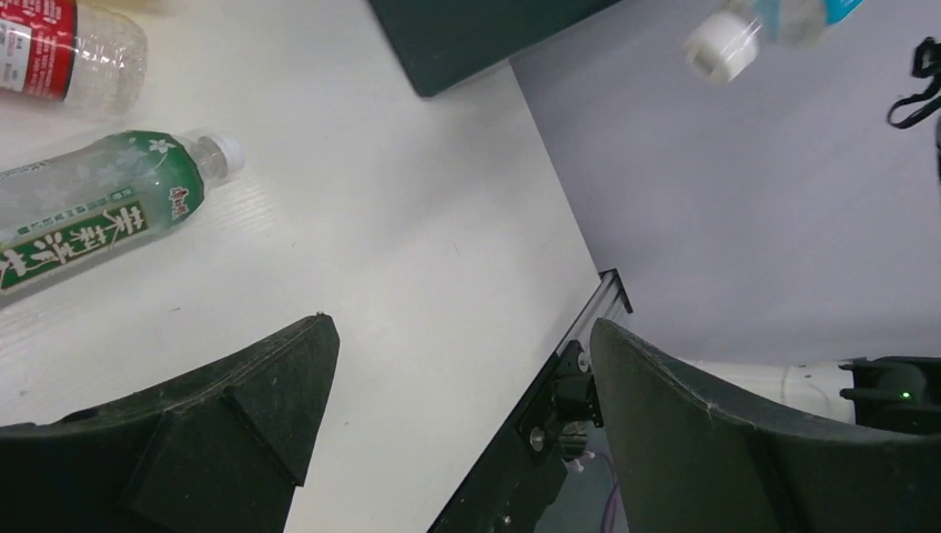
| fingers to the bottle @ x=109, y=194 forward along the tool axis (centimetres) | 12 |
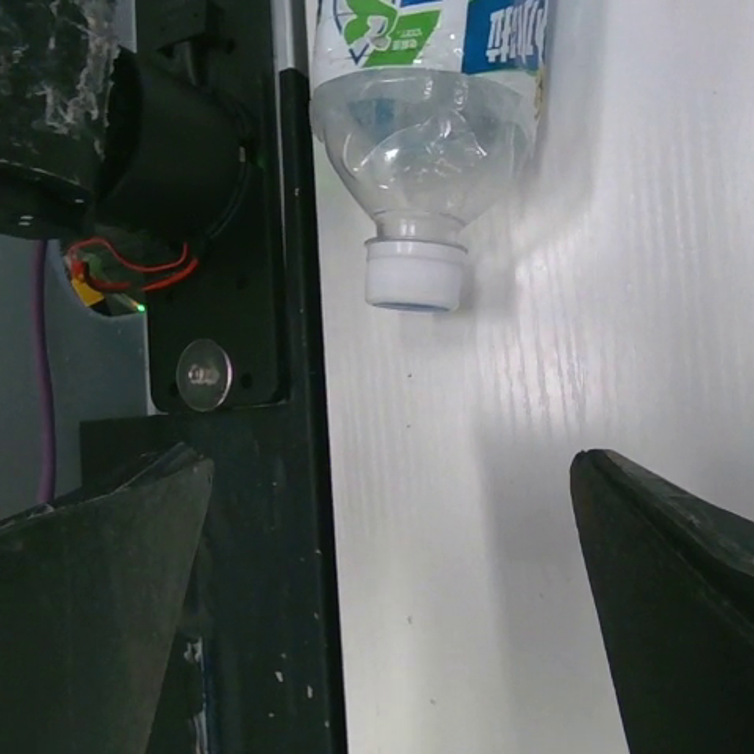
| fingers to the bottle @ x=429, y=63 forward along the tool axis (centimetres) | 10 |
